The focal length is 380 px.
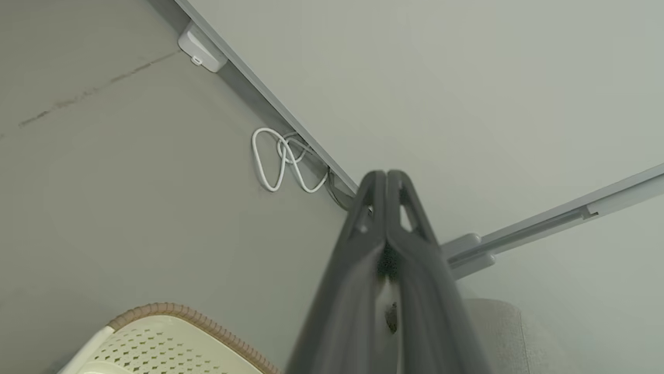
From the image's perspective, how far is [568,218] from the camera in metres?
0.802

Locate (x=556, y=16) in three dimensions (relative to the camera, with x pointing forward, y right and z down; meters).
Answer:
(0.569, 0.378, -0.289)

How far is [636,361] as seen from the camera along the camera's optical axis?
1000 millimetres

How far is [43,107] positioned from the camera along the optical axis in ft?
1.833

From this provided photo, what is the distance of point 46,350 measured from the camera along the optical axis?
0.457 m

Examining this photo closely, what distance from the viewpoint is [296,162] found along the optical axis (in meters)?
0.904

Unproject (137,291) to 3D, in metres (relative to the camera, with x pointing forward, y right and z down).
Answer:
(0.552, -0.251, 0.136)

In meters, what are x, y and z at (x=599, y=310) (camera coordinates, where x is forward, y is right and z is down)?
(0.928, 0.709, 0.335)

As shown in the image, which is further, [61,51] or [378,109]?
[378,109]

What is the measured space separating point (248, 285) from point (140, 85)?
38.4cm

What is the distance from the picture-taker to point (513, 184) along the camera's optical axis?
0.789 meters

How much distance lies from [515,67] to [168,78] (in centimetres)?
63.8

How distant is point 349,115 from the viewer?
795mm

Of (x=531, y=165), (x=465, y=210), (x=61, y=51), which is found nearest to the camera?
(x=61, y=51)

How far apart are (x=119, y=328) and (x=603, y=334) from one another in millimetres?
1157

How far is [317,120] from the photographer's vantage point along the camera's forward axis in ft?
2.703

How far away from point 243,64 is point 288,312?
487 millimetres

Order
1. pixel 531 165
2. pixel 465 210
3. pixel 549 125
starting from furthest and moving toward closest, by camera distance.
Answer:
pixel 465 210 > pixel 531 165 > pixel 549 125

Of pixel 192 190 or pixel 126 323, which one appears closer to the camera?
pixel 126 323

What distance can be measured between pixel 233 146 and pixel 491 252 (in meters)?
0.656

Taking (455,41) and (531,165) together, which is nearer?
(455,41)

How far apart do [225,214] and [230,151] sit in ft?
0.450

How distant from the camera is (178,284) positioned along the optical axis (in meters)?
0.595
